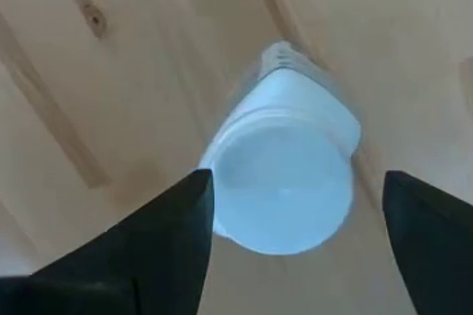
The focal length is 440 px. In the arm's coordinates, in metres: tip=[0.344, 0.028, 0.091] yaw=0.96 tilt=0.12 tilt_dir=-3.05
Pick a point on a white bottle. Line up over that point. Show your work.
White bottle: pixel (286, 141)
Spot straight below the gripper: (301, 184)
Gap right in the image ≈ -0.004 m
Gap up in the image ≈ 0.011 m
Image right, in the arm's axes = (cos(yaw), sin(yaw)) = (cos(0.96), sin(0.96)) = (0.574, 0.819)
Image up, in the arm's axes = (-sin(yaw), cos(yaw)) = (-0.819, 0.574)
Move = gap right × image right + gap up × image up = -0.004 × (0.574, 0.819) + 0.011 × (-0.819, 0.574) = (-0.011, 0.003) m
New position = tip + move = (0.344, 0.028) + (-0.011, 0.003) = (0.333, 0.031) m
Distance to move = √((-0.011)² + 0.003²) = 0.011 m
Lined up to begin with (within 0.02 m)? 0.011 < 0.02, so yes
